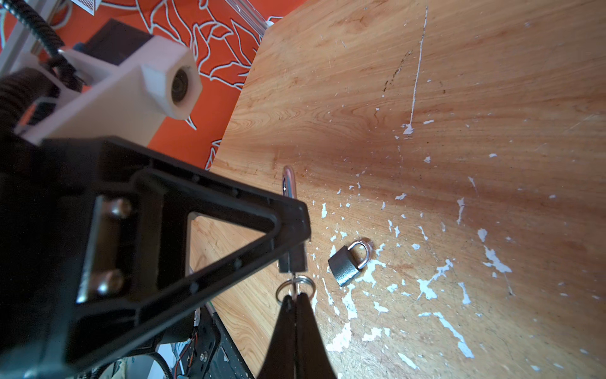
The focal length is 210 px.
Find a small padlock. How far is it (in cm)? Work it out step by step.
Location: (344, 265)
Endpoints: (333, 274), (371, 242)
Size in the image = sqrt((371 - 333)^2 + (274 - 242)^2) = 50 px
Real size ≈ 5.5 cm
Depth = focal length * real size / size in the image = 210 * 5.5 / 50 = 23.1 cm
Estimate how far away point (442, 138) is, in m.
0.22
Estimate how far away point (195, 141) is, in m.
0.67
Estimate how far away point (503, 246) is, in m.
0.16
